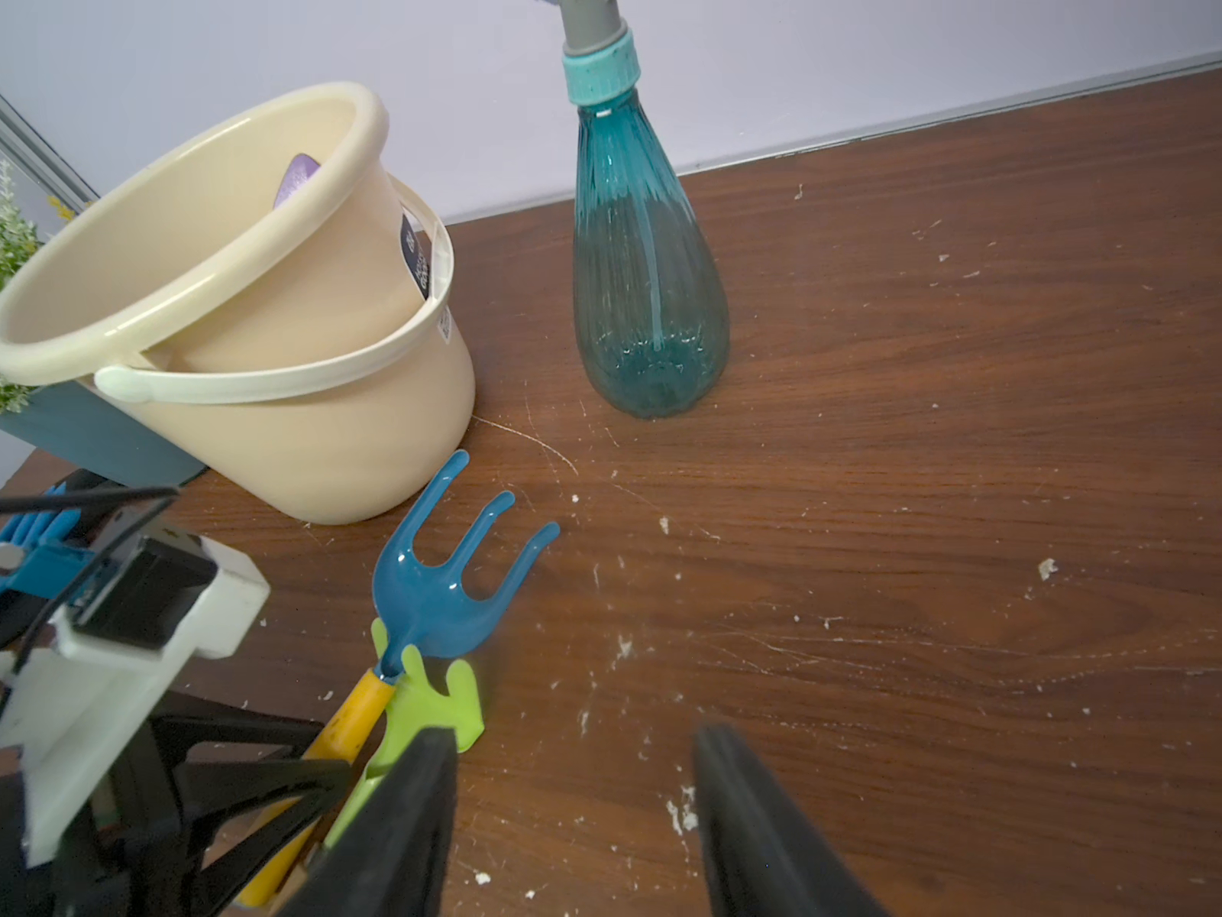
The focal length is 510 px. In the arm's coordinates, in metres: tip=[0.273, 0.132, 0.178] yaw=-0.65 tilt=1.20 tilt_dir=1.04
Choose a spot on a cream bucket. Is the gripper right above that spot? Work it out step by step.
Cream bucket: pixel (244, 319)
Where the gripper would land: (670, 859)
Offset right in the picture: about -0.131 m
Offset up in the picture: about 0.159 m
Picture right, in the arm's axes = (cos(yaw), sin(yaw)) = (cos(-0.65), sin(-0.65)) = (0.796, -0.605)
Picture up, in the arm's axes = (-sin(yaw), cos(yaw)) = (0.605, 0.796)
Move = offset right * picture right + offset up * picture up = -0.131 * (0.796, -0.605) + 0.159 * (0.605, 0.796) = (-0.008, 0.206) m
Goal = tip + move = (0.273, 0.132) + (-0.008, 0.206) = (0.265, 0.338) m
Distance to move = sqrt((-0.008)^2 + 0.206^2) = 0.206 m
Lined up (within 0.02 m)? 0.206 >= 0.02, so no
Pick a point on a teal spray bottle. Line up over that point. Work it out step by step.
Teal spray bottle: pixel (651, 319)
Where the gripper would land: (670, 859)
Offset right in the picture: about 0.034 m (as if seen from straight overhead; perspective puts the point's pixel left of the landing spot)
Offset up in the picture: about 0.212 m
Picture right, in the arm's axes = (cos(yaw), sin(yaw)) = (cos(-0.65), sin(-0.65)) = (0.796, -0.605)
Picture up, in the arm's axes = (-sin(yaw), cos(yaw)) = (0.605, 0.796)
Move = offset right * picture right + offset up * picture up = 0.034 * (0.796, -0.605) + 0.212 * (0.605, 0.796) = (0.155, 0.148) m
Goal = tip + move = (0.273, 0.132) + (0.155, 0.148) = (0.428, 0.280) m
Distance to move = sqrt(0.155^2 + 0.148^2) = 0.214 m
Already lined up (within 0.02 m)? 0.214 >= 0.02, so no
